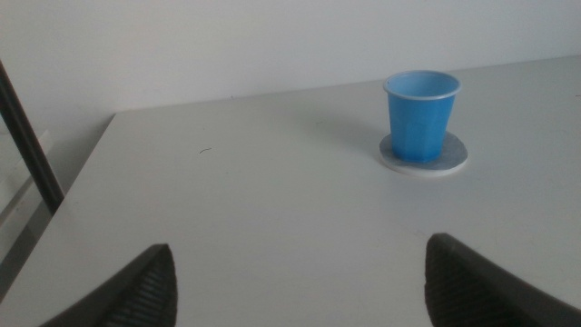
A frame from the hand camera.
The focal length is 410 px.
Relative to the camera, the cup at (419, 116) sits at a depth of 40 centimetres.
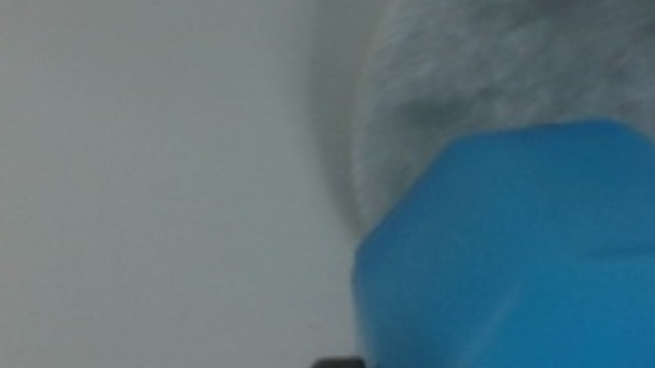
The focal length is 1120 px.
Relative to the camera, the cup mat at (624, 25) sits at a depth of 18 centimetres.
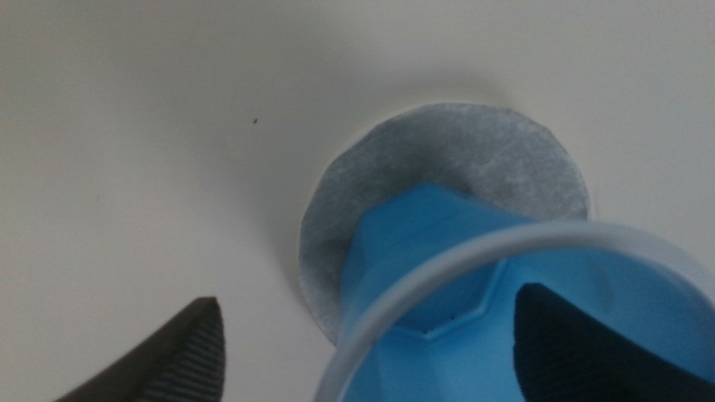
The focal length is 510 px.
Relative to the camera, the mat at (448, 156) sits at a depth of 14 centimetres.
